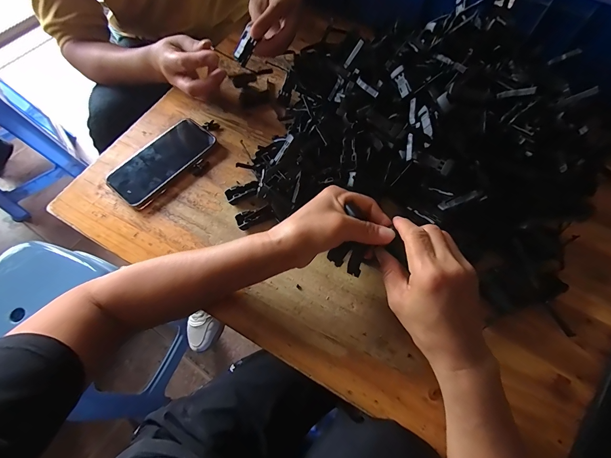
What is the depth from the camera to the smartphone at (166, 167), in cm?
41.5
